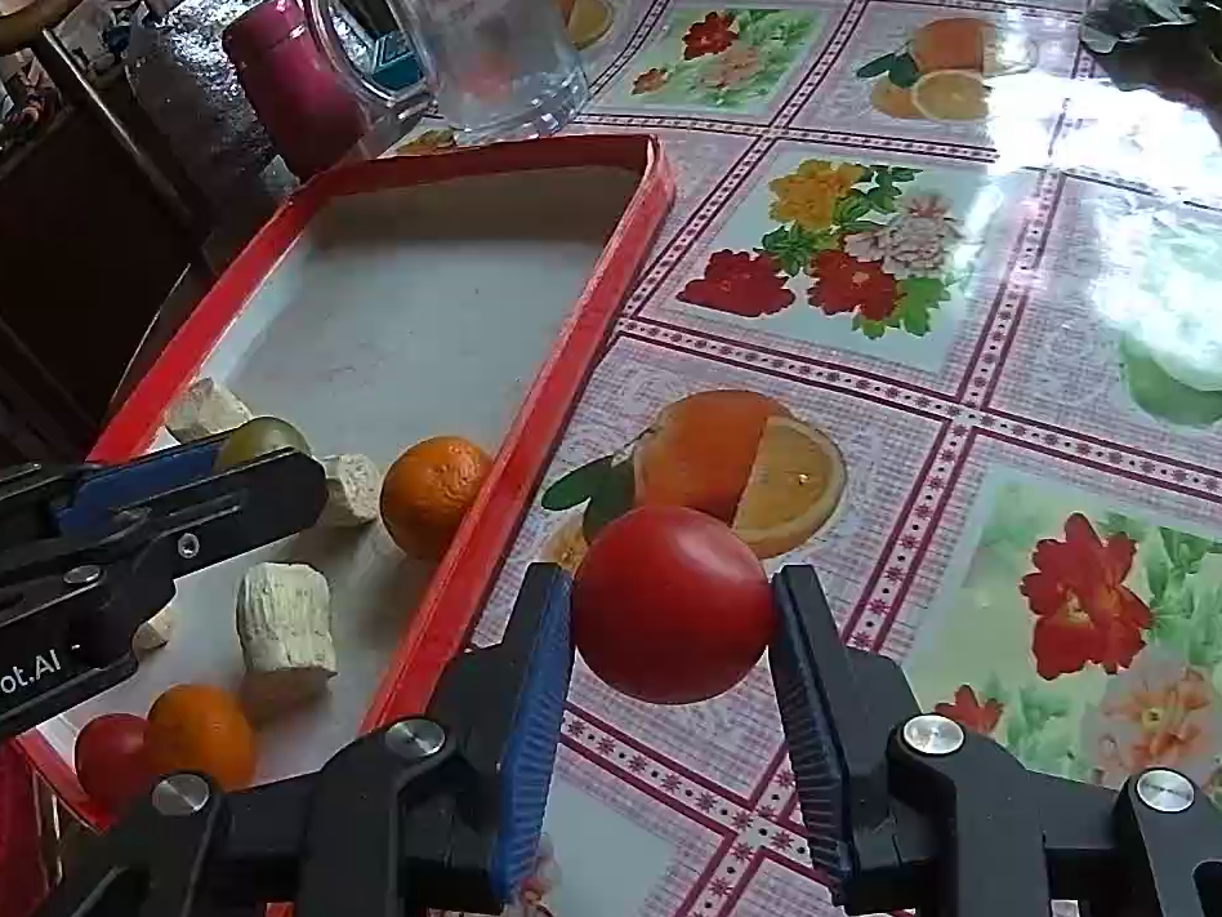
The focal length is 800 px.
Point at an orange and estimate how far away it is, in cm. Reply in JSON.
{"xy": [433, 481], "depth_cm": 20.9}
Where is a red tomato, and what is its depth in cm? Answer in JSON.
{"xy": [669, 597], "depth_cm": 11.2}
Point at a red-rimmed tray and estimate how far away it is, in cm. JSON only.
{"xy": [404, 301], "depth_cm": 32.2}
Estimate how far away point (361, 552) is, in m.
0.238
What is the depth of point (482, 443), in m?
0.255
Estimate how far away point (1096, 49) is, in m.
0.304
